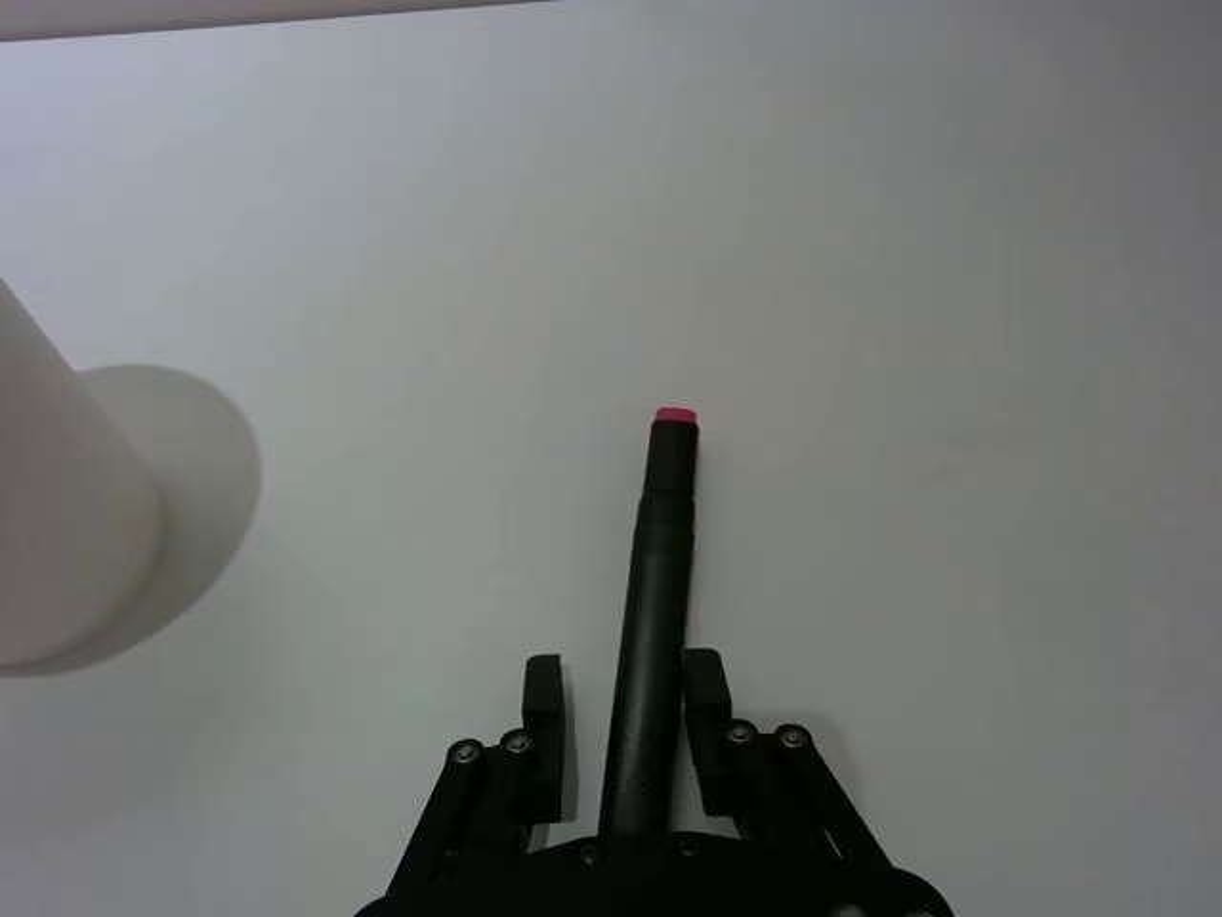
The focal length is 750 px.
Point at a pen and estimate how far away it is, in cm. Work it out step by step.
Pixel: (650, 595)
Edge pixels: (623, 625), (684, 632)
Size in the image = sqrt((684 - 623)^2 + (632 - 625)^2) = 61 px
True size: about 1.6 cm
Distance = focal length * true size / size in the image = 750 * 1.6 / 61 = 19.7 cm
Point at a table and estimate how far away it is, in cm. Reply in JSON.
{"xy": [917, 230], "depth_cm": 28.7}
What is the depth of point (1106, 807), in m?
0.197
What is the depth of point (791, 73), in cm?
31.4
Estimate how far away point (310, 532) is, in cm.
21.8
